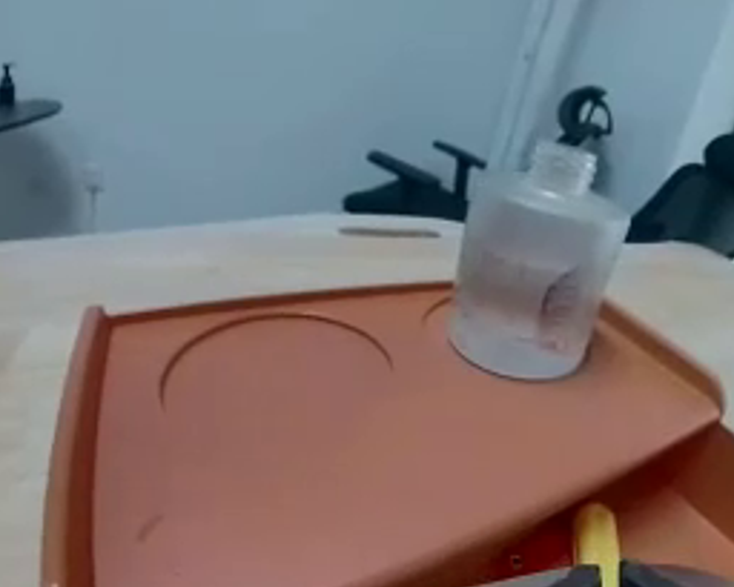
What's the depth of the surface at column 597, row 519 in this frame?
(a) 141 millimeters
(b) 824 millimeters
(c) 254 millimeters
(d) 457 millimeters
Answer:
(a) 141 millimeters
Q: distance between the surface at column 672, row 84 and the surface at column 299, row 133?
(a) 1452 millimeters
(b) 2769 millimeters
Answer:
(a) 1452 millimeters
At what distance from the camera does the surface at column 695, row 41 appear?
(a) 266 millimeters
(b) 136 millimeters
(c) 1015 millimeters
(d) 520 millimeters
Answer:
(c) 1015 millimeters
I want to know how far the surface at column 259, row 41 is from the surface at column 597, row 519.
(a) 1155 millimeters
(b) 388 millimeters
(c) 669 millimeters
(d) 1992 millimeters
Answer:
(d) 1992 millimeters
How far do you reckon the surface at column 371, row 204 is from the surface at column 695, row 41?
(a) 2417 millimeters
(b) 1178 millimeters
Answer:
(b) 1178 millimeters
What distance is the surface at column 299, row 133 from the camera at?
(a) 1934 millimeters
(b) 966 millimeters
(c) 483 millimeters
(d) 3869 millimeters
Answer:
(a) 1934 millimeters
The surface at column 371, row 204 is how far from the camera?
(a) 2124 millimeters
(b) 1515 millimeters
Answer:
(b) 1515 millimeters
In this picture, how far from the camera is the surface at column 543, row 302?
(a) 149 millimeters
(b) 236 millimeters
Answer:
(a) 149 millimeters
